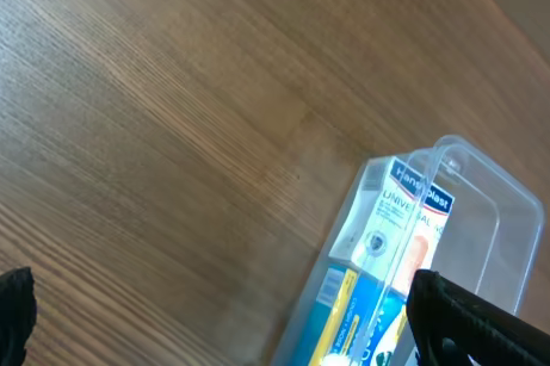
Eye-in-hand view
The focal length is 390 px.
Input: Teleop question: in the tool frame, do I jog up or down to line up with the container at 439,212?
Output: down
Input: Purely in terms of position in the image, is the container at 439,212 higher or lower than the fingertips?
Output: higher
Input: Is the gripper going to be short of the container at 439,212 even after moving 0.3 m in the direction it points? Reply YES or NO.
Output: NO
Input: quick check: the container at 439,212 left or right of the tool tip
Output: right
